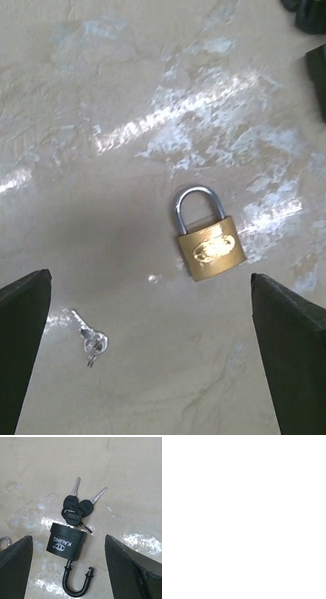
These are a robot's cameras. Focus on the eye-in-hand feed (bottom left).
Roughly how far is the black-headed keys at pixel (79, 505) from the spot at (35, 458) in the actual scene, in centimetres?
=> 15.2 centimetres.
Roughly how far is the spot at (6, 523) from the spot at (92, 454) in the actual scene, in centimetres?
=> 21.4 centimetres.
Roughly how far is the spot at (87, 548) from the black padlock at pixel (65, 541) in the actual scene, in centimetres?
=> 3.8 centimetres.
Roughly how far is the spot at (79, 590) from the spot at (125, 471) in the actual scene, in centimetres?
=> 20.1 centimetres.
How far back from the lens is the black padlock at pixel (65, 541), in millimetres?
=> 265 millimetres.
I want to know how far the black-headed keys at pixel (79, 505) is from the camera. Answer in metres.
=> 0.291 metres.
